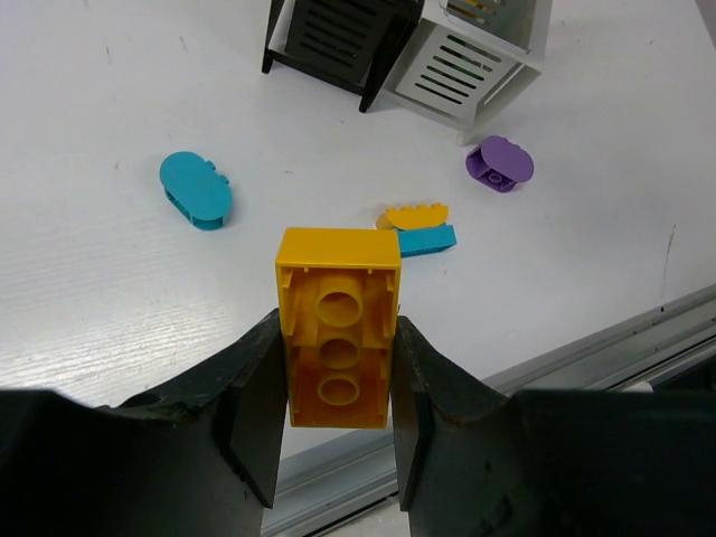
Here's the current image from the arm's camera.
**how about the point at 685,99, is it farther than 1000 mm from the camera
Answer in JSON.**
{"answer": false}

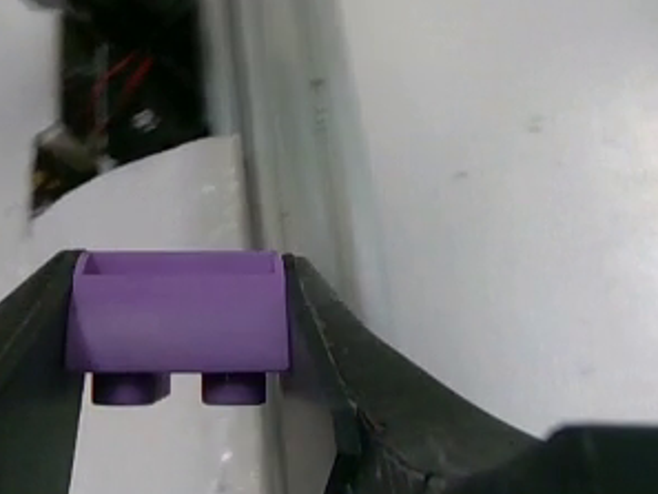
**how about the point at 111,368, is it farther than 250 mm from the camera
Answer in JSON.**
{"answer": false}

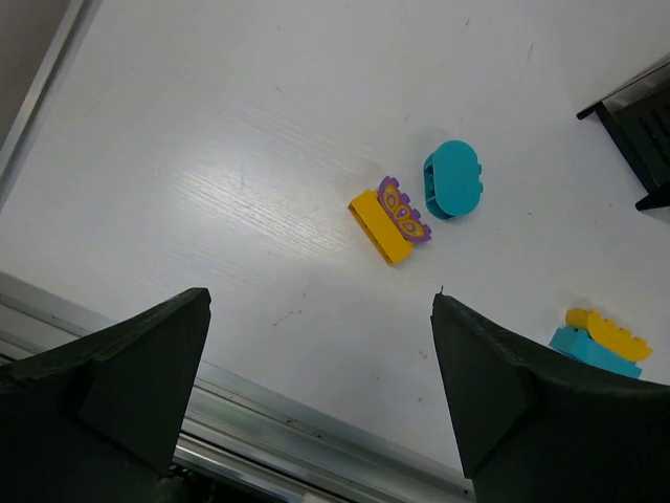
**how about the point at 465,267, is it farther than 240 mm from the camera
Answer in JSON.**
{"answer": true}

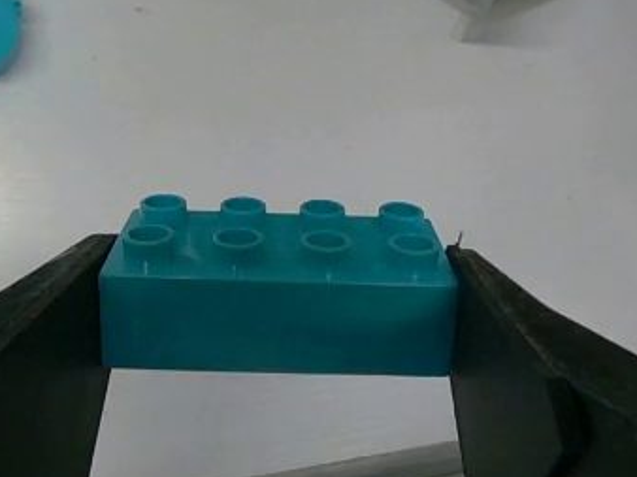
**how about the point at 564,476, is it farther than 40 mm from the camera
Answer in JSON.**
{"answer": true}

